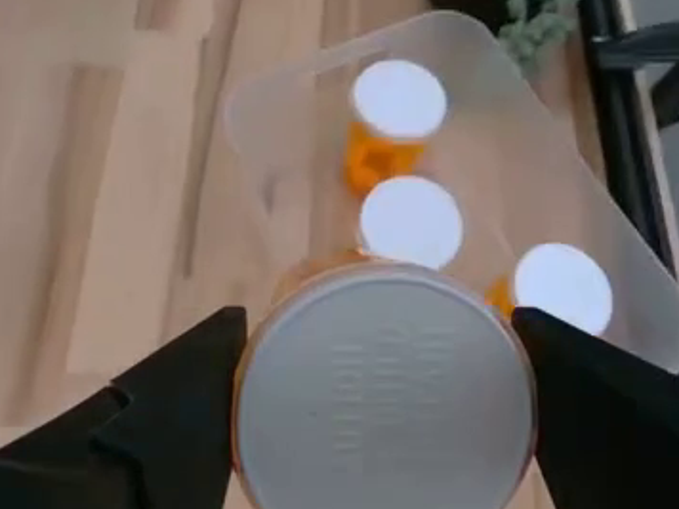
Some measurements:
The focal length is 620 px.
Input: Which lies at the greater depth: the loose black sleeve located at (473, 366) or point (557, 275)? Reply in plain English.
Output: I can't see the loose black sleeve here.
